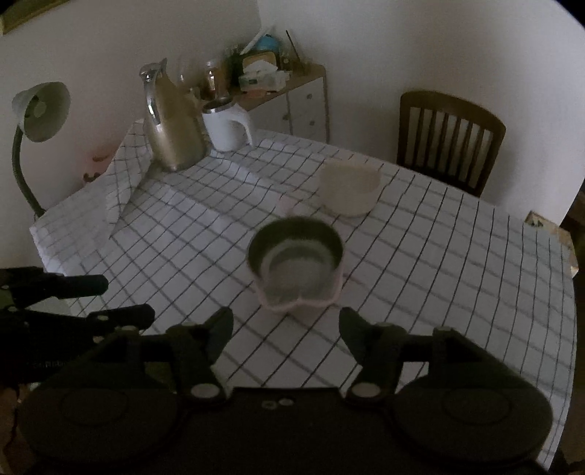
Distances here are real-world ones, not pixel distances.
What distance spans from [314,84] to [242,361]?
1170 millimetres

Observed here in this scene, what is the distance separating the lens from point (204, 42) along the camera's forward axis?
874 millimetres

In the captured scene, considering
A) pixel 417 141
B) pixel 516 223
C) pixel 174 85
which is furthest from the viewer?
pixel 417 141

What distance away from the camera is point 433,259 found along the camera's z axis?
39.3 centimetres

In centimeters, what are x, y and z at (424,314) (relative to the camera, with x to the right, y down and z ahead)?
(19.1, 9.1, 33.7)

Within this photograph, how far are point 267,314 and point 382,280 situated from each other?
0.17 m

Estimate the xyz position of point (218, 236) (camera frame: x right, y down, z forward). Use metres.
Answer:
(-0.123, -0.022, 0.476)

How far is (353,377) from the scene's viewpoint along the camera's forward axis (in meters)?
0.30

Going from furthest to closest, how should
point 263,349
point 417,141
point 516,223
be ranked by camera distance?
point 417,141
point 516,223
point 263,349

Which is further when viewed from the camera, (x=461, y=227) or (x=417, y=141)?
(x=417, y=141)

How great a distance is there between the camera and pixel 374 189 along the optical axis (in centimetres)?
42.8

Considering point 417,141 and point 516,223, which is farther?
point 417,141

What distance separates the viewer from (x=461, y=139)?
91.0 centimetres

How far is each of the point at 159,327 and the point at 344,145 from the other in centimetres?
129.8

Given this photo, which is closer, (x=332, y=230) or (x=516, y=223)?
(x=332, y=230)

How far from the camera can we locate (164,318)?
0.38m

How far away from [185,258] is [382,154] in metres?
1.14

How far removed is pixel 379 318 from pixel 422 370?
9.4 centimetres

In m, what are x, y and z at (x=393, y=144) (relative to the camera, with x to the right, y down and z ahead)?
(0.510, -0.500, 1.169)

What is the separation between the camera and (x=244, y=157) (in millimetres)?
648

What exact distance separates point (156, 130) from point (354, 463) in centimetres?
70.8

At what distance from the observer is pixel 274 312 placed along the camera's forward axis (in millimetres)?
370

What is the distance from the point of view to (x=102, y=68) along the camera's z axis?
0.61 metres
